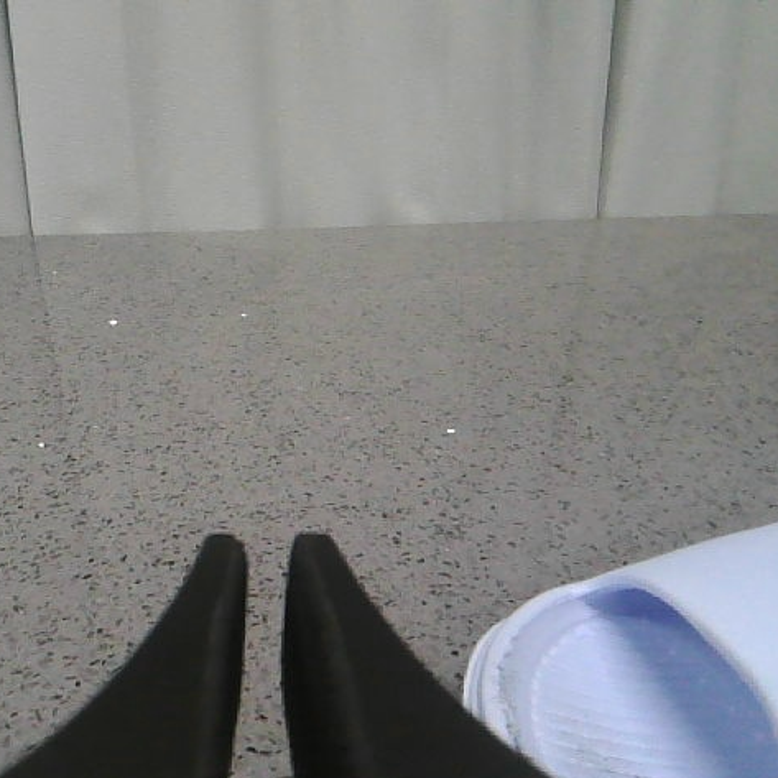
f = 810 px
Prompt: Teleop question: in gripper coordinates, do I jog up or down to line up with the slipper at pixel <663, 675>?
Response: Down.

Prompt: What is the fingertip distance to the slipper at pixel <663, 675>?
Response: 12.3 cm.

